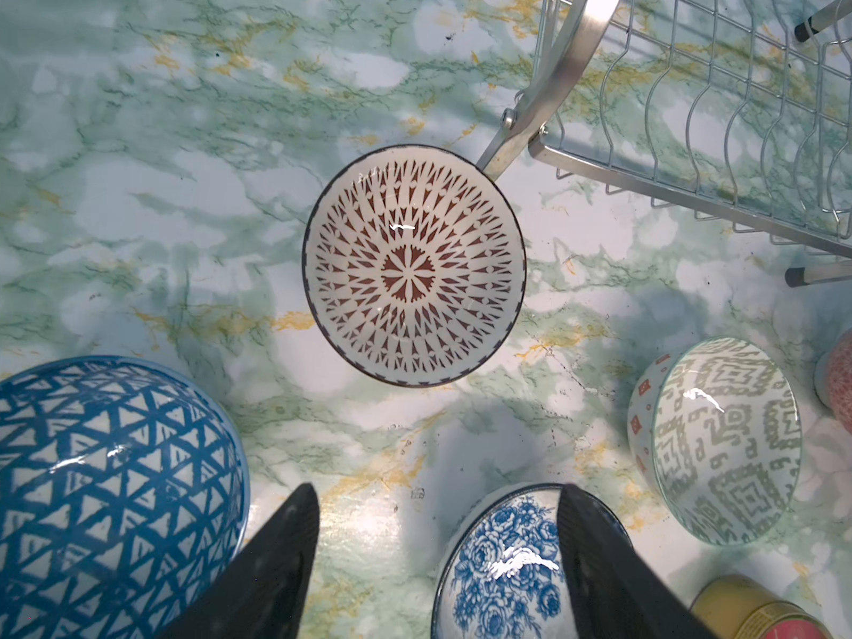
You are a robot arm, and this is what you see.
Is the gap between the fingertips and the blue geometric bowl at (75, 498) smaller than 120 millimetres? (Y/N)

N.

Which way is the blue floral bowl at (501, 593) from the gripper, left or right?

right

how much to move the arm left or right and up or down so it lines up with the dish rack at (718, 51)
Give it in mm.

right by 261, up by 130

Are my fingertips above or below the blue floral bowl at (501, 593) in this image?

Above.

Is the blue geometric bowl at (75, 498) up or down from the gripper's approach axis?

down

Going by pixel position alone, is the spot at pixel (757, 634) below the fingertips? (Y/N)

Y.

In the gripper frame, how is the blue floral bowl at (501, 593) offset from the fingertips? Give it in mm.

right by 44, down by 168, forward by 61

